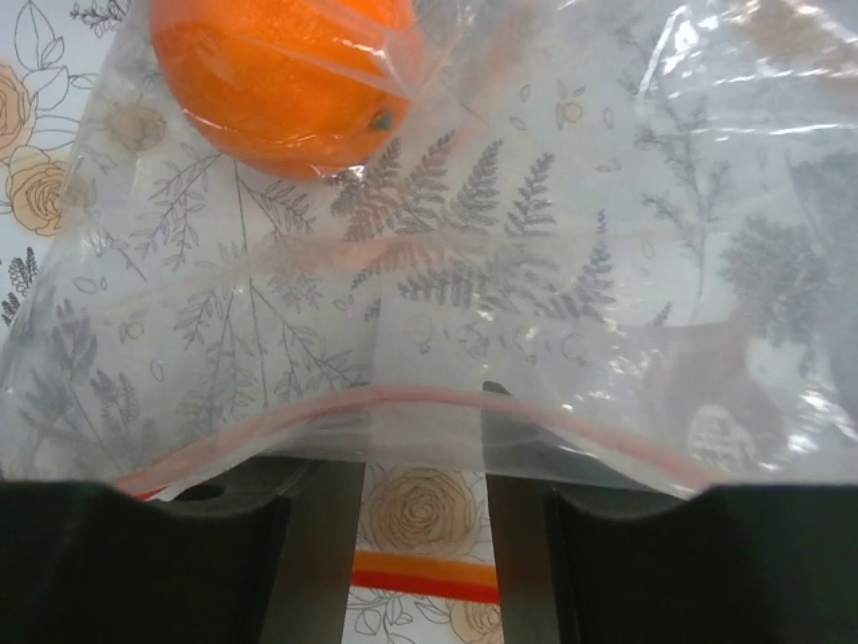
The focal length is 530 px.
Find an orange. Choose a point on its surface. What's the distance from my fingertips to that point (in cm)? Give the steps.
Where the fingertips would meet: pixel (424, 395), depth ≈ 14.9 cm
Orange: pixel (248, 66), depth ≈ 14.2 cm
Forward = object depth - fingertip depth = 14.2 - 14.9 = -0.7 cm
Right of the fingertips ≈ -4.8 cm
Down from the fingertips ≈ -9.0 cm
Distance = √(forward² + right² + down²) = √((-0.7)² + (-4.8)² + (-9.0)²) = 10.2 cm
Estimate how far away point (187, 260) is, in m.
0.186
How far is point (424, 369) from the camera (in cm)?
18.6
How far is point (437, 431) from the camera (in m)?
0.184
